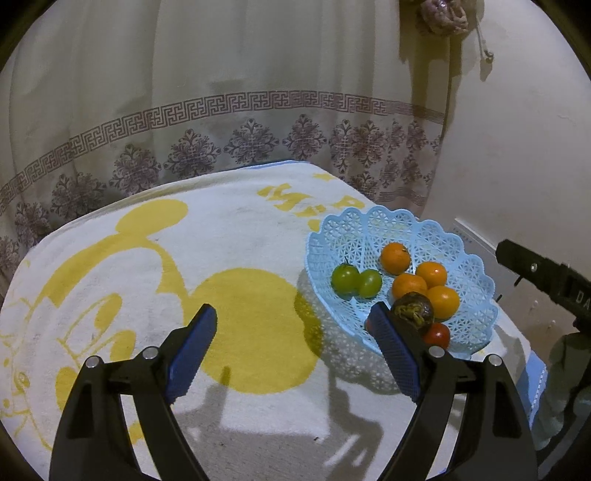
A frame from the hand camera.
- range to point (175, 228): 33 centimetres
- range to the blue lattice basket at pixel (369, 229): 28 centimetres
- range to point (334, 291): 22 centimetres
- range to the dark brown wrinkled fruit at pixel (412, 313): 16 centimetres
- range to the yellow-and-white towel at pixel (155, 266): 27 centimetres
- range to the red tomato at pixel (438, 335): 15 centimetres
